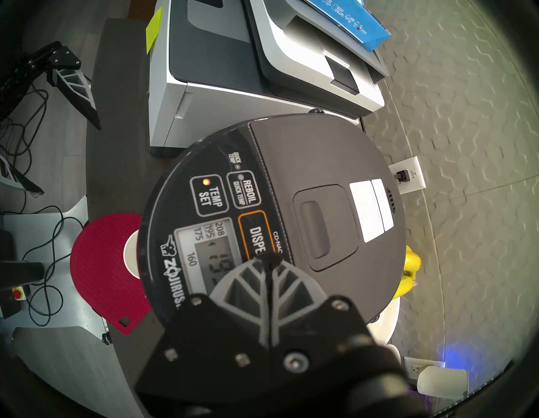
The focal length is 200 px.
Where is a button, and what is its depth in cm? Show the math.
Pixel: (254, 233)
Endpoints: (242, 237), (269, 229)
Span in pixels = √((269 − 242)² + (237 − 229)²) = 28 px
True span ≈ 1.7 cm
Distance from the camera = focal length × true span ÷ span in pixels = 200 × 1.7 ÷ 28 = 12.1 cm
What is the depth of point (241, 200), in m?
0.118
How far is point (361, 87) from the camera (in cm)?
32.5
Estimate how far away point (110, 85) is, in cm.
37.3
